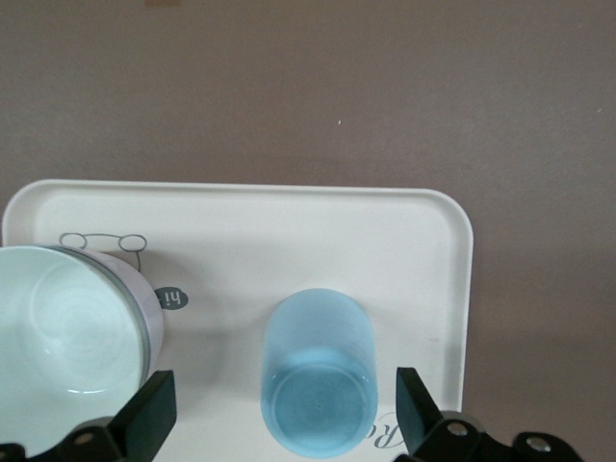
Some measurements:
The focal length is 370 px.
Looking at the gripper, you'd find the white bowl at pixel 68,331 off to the left in this shot.
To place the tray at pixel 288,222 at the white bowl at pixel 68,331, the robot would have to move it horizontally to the left in the image.
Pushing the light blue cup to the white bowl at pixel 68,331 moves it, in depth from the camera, farther
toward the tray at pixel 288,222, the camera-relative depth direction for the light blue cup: farther
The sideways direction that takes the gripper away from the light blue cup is left.
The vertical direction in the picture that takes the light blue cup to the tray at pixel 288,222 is up.
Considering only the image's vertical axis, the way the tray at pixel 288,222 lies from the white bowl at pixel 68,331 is up.
